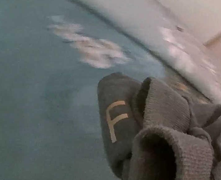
closest between the grey sweater at (179, 163) and pixel (92, 28): the grey sweater at (179, 163)
camera-to-pixel (220, 87) distance: 80.5 cm
sensor-to-pixel (219, 96) distance: 74.0 cm
est. distance pixel (220, 87) to the grey sweater at (179, 163): 87.3 cm
proximity winner pixel (84, 108) vs pixel (12, 162): pixel (12, 162)
camera depth of pixel (17, 148): 19.9 cm
